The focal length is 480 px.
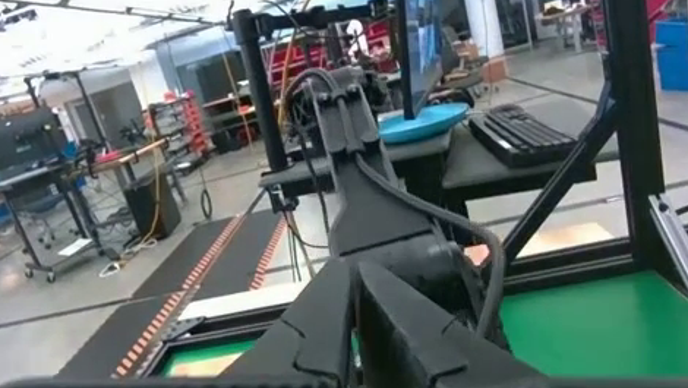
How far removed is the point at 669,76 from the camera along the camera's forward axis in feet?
14.363

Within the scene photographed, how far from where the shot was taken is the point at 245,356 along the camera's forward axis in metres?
0.061

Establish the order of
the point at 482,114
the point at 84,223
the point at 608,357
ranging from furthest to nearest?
1. the point at 84,223
2. the point at 482,114
3. the point at 608,357

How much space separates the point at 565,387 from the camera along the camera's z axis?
0.036 metres

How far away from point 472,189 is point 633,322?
48.3 centimetres

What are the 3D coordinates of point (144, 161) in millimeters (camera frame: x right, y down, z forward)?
(-2086, -335, 4799)

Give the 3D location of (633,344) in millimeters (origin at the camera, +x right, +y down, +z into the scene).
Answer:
(318, 166, 542)

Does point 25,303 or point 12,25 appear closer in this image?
point 25,303

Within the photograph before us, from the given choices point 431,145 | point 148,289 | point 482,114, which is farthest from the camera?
point 148,289

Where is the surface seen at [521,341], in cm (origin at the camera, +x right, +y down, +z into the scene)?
(21.5, 18.0, 59.0)

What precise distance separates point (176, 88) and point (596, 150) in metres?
5.360

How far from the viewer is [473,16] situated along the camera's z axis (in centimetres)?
503.4

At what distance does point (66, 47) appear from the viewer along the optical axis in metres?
5.051

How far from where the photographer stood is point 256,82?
1.109 m

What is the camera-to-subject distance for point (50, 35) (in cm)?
498.8

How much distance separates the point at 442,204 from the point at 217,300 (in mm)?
522

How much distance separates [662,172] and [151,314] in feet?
9.163

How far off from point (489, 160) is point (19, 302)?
3.950m

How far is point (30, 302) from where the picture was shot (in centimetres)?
353.0

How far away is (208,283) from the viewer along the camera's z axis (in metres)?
2.964

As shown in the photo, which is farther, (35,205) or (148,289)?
(35,205)

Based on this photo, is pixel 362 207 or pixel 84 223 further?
pixel 84 223

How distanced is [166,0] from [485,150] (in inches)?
196.81
